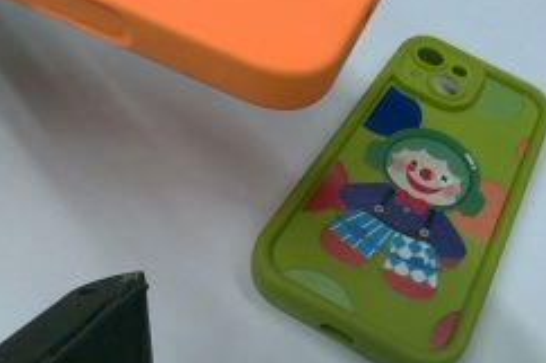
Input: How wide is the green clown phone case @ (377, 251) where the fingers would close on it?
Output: I'd put it at 7.3 cm.
